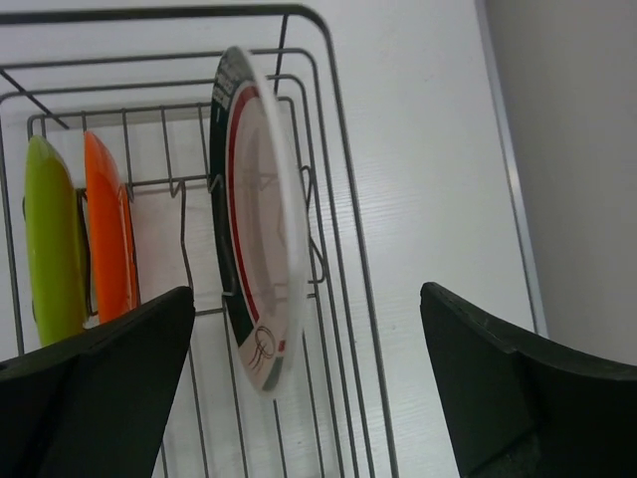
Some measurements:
Prompt: Looking at this frame, should the TCP go left to align with the lime green plate at x=45, y=245? Return a boolean.
Response: true

Prompt: If the gripper moves 8 centimeters in the direction it points, is it still short of the lime green plate at x=45, y=245, or not? Return a boolean.
Response: false

Prompt: How much lateral travel brings the tool tip in line with the orange plate at x=107, y=239?
Response: 10.0 centimeters left

Prompt: Distance the end effector must still advance to draw even with the orange plate at x=107, y=239?
Response: 4.5 centimeters

